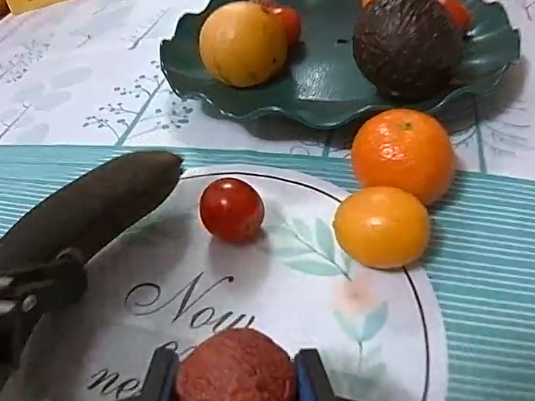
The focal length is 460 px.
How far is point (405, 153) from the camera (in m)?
0.172
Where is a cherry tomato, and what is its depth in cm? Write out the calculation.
Location: (230, 211)
Edges: (225, 243), (237, 178)
Size in the image = √((237 − 225)² + (243 − 178)²) = 66 px
Actual size ≈ 2.8 cm
Distance from the camera = focal length × actual size / size in the image = 460 × 2.8 / 66 = 19.5 cm
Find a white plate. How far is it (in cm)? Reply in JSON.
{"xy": [415, 327], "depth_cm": 15.8}
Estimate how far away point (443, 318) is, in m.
0.157
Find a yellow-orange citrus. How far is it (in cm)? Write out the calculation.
Location: (381, 226)
Edges: (382, 185), (382, 270)
Size in the image = 270 − 185 = 85 px
Actual size ≈ 3.2 cm
Distance from the camera = focal length × actual size / size in the image = 460 × 3.2 / 85 = 17.3 cm
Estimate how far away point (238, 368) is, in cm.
10.3
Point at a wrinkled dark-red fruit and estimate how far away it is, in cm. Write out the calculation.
Location: (236, 393)
Edges: (174, 392), (296, 392)
Size in the image = 296 − 174 = 122 px
Actual size ≈ 2.9 cm
Distance from the camera = focal length × actual size / size in the image = 460 × 2.9 / 122 = 10.9 cm
